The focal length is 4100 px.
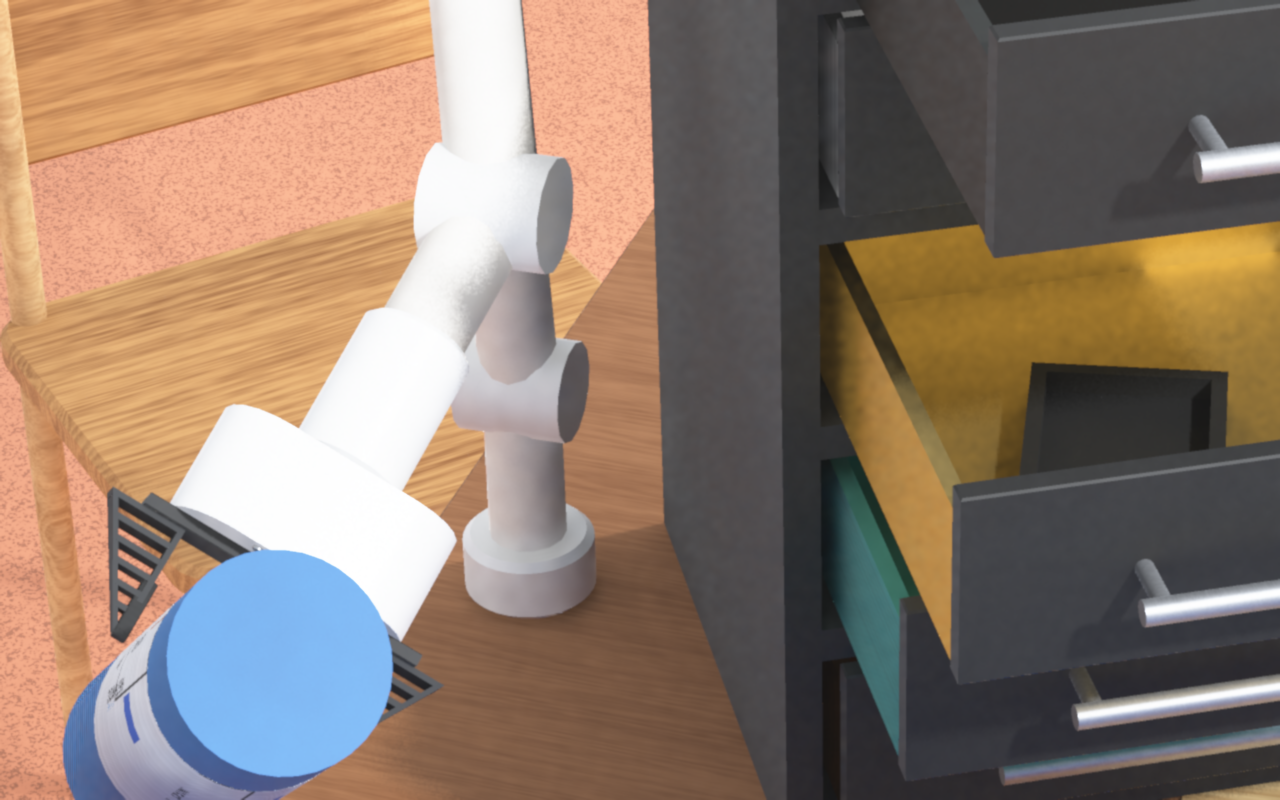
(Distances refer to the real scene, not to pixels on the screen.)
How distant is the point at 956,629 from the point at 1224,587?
108mm

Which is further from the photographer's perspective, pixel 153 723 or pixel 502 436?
pixel 502 436

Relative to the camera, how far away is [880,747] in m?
1.898

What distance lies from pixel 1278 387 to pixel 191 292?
151.4cm

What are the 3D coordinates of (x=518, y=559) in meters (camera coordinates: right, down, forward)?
(-0.062, 0.081, 2.092)

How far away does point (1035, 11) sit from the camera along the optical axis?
1654mm

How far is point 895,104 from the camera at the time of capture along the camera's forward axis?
5.635ft

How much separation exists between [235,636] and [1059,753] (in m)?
0.407

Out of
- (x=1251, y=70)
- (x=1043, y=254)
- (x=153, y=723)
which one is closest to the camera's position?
(x=1251, y=70)

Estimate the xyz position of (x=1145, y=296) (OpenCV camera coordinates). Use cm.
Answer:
(23.3, -4.8, 189.1)

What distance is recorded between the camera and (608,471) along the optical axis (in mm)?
2221

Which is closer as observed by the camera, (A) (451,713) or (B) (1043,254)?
(B) (1043,254)

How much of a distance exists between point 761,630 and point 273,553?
1.334 feet

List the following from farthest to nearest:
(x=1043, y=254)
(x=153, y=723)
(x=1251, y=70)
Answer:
(x=1043, y=254) → (x=153, y=723) → (x=1251, y=70)

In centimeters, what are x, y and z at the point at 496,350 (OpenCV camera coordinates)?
(-7.1, -2.4, 203.0)

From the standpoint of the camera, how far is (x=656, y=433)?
2.252 metres

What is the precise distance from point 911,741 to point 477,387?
0.379 m

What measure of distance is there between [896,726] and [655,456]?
1.546 ft

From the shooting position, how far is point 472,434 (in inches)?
118.62

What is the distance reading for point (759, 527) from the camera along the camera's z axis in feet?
6.216

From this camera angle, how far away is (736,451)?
6.326 feet

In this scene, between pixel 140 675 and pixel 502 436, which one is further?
pixel 502 436

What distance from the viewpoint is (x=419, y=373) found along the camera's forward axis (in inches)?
68.76
